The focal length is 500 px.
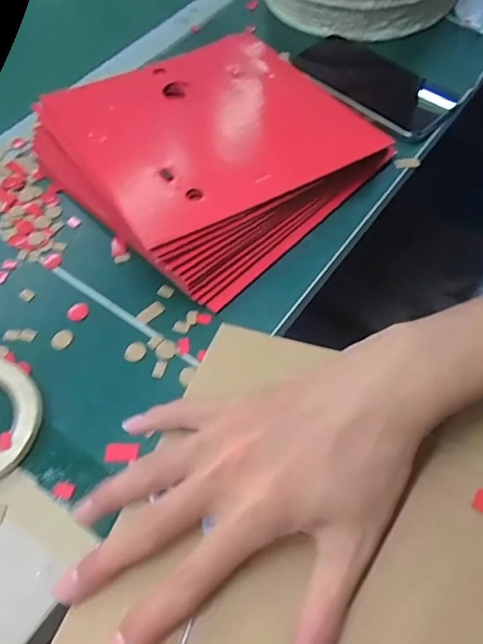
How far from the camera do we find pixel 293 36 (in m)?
0.57

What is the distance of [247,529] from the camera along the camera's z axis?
20.0 centimetres

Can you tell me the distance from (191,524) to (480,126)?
3.922 feet

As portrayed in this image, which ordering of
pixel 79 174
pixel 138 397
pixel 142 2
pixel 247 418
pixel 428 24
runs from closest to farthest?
pixel 247 418 < pixel 138 397 < pixel 79 174 < pixel 428 24 < pixel 142 2

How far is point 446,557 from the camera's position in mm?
212

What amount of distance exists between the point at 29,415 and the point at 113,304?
98mm

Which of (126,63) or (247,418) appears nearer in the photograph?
(247,418)

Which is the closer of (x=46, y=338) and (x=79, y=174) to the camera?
(x=46, y=338)

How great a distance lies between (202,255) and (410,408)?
192 millimetres

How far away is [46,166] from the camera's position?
0.43m

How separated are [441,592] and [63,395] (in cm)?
24.6

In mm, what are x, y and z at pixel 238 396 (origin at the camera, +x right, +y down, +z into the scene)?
(-2, 38, 255)

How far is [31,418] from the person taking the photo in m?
0.32

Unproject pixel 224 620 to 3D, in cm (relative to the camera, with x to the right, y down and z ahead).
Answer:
(-0.7, 12.5, 20.7)

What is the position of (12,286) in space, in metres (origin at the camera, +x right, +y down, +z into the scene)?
(-0.175, -0.027, 0.380)

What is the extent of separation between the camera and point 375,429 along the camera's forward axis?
8.16 inches

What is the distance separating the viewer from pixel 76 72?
1140mm

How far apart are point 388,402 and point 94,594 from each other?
0.15 m

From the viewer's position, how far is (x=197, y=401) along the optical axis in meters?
0.26

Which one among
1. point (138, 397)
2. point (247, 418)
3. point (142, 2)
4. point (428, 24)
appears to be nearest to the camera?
point (247, 418)

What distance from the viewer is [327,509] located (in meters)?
0.20

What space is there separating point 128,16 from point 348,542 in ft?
3.86

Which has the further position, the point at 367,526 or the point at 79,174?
the point at 79,174
